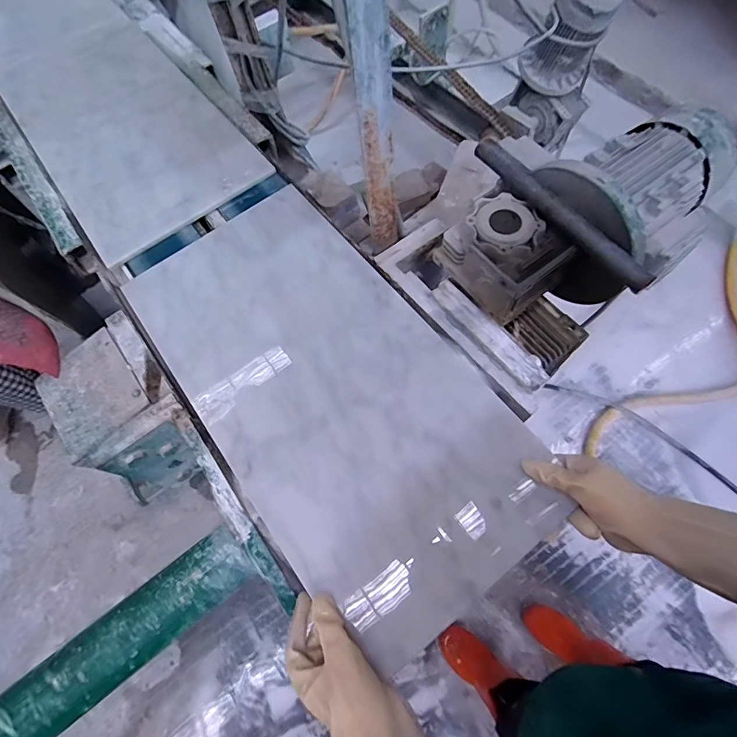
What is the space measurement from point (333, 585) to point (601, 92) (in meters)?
2.382

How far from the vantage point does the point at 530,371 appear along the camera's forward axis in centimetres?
54.9

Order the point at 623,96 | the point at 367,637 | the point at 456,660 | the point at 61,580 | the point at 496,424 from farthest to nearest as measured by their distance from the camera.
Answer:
the point at 623,96 > the point at 61,580 > the point at 456,660 > the point at 496,424 > the point at 367,637

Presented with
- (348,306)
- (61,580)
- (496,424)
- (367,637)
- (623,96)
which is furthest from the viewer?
(623,96)

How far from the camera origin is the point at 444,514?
1.520ft

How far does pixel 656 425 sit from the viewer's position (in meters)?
1.236

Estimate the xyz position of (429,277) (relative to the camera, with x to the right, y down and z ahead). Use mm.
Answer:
(106, -156, 725)

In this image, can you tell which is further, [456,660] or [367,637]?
[456,660]

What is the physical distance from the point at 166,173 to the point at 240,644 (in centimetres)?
108.8

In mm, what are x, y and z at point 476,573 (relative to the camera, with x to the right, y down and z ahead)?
(113, 214, 439)

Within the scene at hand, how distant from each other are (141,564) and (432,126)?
1651 mm

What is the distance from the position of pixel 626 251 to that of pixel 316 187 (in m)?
0.530

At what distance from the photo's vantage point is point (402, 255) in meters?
0.653

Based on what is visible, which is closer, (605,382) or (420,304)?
(420,304)

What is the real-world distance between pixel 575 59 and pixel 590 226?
0.992 metres

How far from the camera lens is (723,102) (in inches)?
78.40

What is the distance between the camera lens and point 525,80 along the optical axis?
1.241m

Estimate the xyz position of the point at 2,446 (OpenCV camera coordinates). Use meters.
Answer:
(-1.115, 0.237, 1.283)

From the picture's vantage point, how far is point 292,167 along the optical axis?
2.919ft

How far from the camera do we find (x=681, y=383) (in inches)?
51.50

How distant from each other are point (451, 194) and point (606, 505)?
605 millimetres

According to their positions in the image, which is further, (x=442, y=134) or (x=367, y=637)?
(x=442, y=134)

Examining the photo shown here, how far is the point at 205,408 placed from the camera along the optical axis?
53.2 centimetres
